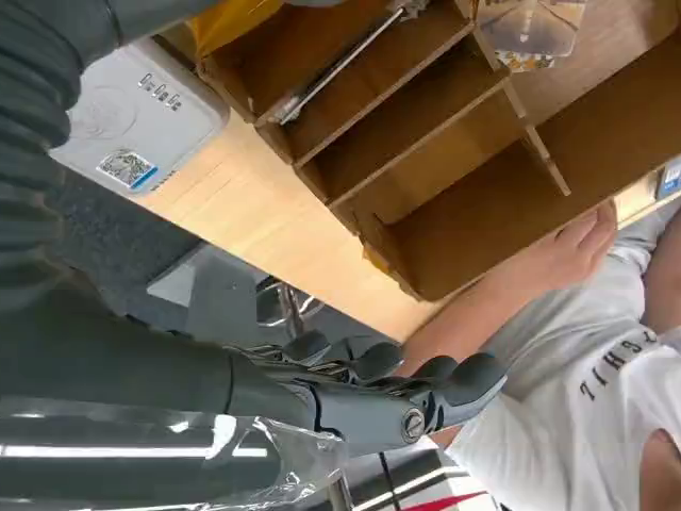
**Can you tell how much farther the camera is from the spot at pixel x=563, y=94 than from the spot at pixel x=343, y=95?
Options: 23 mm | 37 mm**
37 mm

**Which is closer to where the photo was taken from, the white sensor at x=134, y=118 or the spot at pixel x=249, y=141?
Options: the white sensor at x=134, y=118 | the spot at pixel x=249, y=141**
the white sensor at x=134, y=118

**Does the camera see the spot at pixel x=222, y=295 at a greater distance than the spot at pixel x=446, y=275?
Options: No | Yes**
Yes

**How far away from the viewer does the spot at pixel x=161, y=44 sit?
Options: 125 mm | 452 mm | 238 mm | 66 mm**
238 mm

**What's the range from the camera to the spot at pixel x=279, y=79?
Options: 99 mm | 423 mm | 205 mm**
205 mm

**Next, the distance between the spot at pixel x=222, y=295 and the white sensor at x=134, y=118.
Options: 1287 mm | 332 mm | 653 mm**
1287 mm

